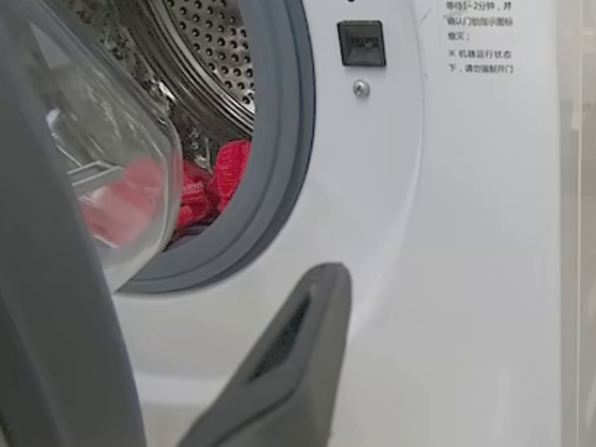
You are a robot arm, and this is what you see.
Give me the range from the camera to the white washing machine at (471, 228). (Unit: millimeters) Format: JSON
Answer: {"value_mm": 333}
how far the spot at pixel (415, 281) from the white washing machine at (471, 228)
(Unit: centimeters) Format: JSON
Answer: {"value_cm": 4.7}
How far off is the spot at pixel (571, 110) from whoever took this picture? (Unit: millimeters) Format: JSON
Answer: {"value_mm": 299}
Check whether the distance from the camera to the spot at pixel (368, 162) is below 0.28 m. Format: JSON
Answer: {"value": false}
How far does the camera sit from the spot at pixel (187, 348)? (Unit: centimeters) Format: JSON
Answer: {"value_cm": 50.1}
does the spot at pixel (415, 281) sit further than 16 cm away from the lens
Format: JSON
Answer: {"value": true}
